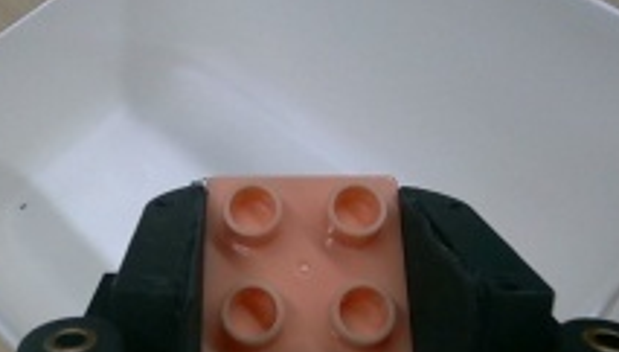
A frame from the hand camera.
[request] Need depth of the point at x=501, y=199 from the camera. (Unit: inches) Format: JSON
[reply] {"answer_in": 11.0}
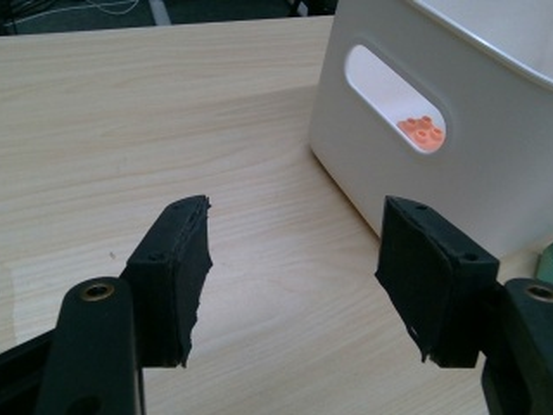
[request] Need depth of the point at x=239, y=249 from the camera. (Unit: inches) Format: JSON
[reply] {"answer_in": 9.8}
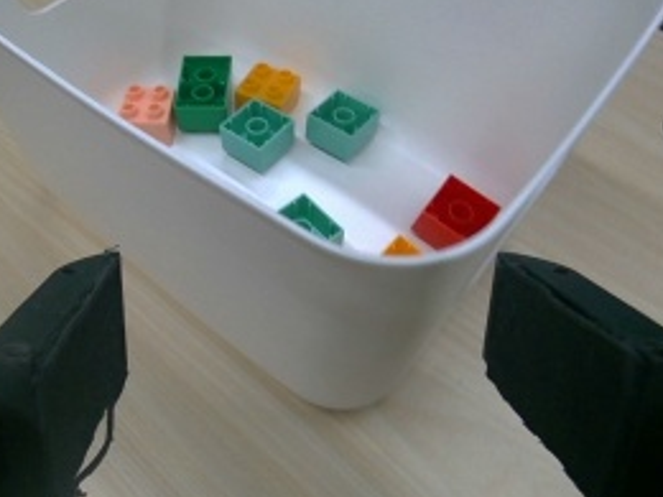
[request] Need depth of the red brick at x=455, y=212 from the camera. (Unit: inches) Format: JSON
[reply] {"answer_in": 11.9}
